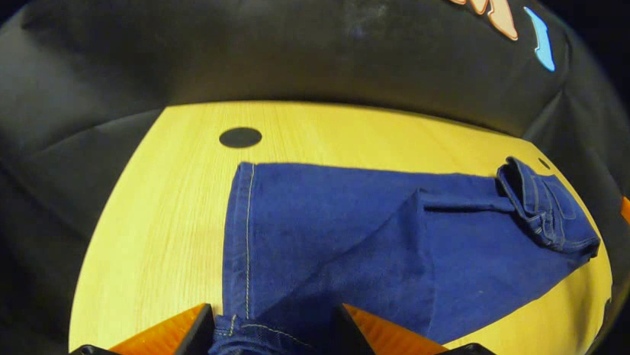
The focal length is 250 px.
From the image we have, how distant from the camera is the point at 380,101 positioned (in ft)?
1.453

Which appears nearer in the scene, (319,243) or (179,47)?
(319,243)

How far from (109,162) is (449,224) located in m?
0.564

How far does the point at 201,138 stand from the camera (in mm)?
293

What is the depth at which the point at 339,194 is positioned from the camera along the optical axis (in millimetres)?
223

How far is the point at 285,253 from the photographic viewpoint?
164mm

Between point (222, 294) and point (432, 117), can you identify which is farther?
point (432, 117)

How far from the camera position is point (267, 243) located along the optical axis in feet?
0.557

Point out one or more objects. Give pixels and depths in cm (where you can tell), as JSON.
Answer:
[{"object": "waist", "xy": [548, 210]}, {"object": "tabletop", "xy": [184, 195], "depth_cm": 20.4}, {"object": "yellow wooden table", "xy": [150, 236], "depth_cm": 15.9}]

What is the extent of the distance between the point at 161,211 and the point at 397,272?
205mm

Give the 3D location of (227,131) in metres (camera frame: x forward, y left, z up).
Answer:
(0.312, 0.116, 0.073)

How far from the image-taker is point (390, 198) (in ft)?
0.746

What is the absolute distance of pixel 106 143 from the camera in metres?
0.331

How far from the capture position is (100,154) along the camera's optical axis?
1.110ft

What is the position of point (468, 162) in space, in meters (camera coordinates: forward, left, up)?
(0.360, -0.264, 0.038)

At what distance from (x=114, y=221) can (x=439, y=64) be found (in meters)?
0.562

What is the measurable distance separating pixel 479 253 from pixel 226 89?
42.8 cm

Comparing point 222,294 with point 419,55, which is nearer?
point 222,294
